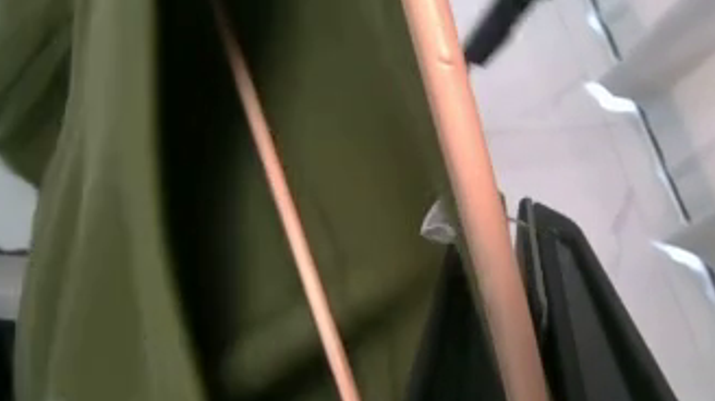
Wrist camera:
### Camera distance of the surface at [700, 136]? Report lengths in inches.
58 inches from the camera.

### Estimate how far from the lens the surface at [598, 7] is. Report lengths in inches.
Estimated at 67 inches.

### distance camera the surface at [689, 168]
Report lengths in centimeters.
Close to 151 centimeters.

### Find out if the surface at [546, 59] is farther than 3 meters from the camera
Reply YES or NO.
NO

